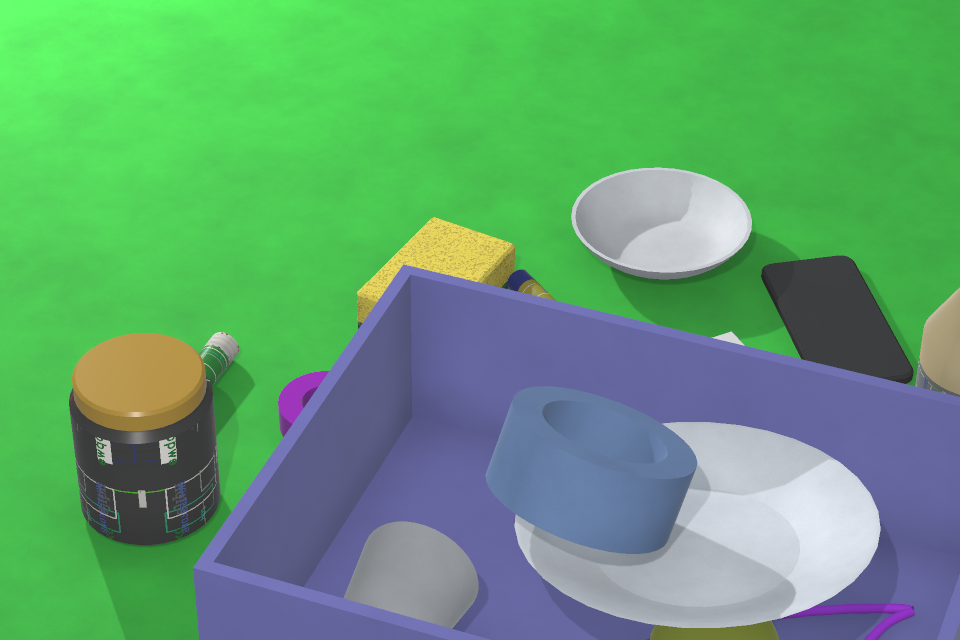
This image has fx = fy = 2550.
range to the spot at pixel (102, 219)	6.1 feet
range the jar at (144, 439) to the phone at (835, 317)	1.7 feet
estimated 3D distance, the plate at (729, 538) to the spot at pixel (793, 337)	1.0 feet
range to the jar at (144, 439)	5.0 feet
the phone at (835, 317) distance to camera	5.8 feet
